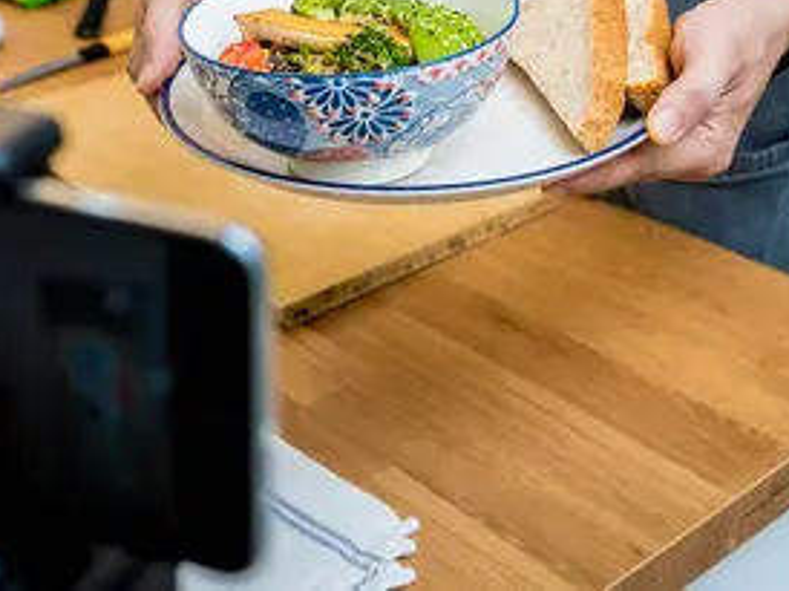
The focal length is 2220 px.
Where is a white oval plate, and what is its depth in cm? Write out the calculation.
Location: (450, 171)
Opposite edges: (162, 119), (634, 148)
Span in pixels = sqrt((634 - 162)**2 + (148 - 119)**2) = 473 px
Physical span ~ 28.9 cm
Depth = focal length * physical span / span in pixels = 2220 * 28.9 / 473 = 135.6 cm
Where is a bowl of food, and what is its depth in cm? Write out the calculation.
Location: (352, 61)
Opposite edges: (191, 73), (508, 47)
Span in pixels = sqrt((508 - 191)**2 + (73 - 47)**2) = 318 px
Physical span ~ 18.9 cm
Depth = focal length * physical span / span in pixels = 2220 * 18.9 / 318 = 131.9 cm
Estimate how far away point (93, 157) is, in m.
1.649
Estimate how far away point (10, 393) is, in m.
0.900
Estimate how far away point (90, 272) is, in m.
0.877
